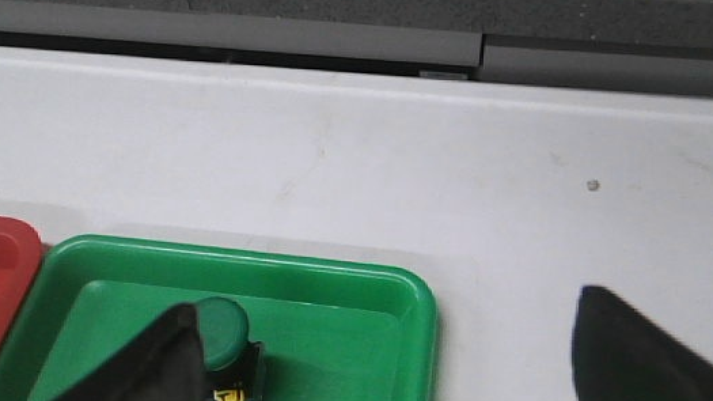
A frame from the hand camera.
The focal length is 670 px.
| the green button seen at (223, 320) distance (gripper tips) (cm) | 24 |
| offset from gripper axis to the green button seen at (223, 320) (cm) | left: 8 / down: 12 |
